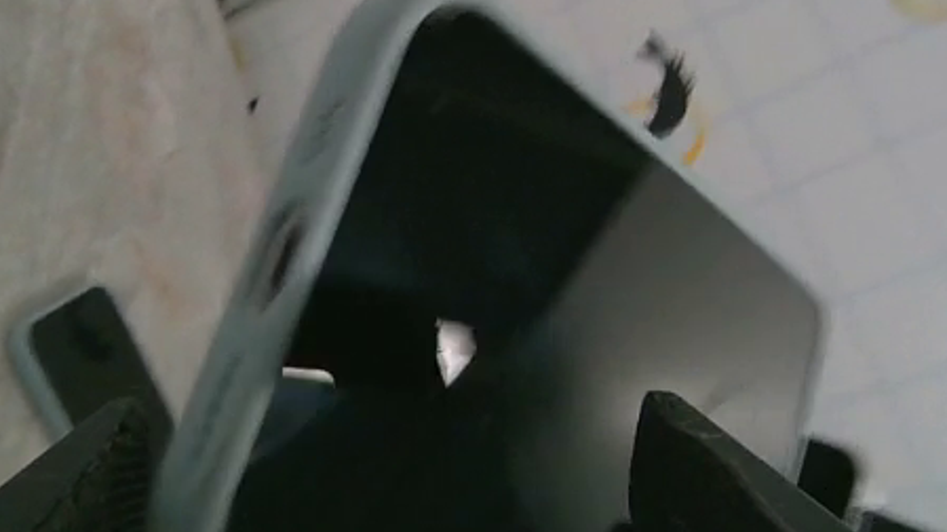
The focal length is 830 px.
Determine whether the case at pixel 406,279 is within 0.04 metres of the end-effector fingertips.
yes
